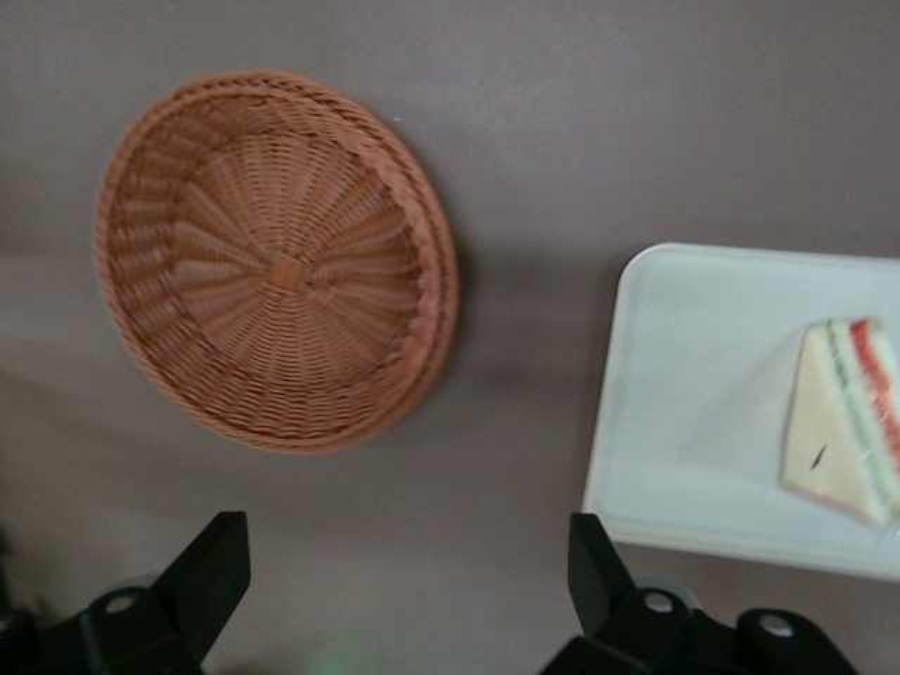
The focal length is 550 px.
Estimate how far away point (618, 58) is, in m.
0.380
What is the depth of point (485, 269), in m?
0.440
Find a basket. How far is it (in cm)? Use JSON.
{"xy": [276, 260], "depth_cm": 45.3}
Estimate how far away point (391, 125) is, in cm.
41.6
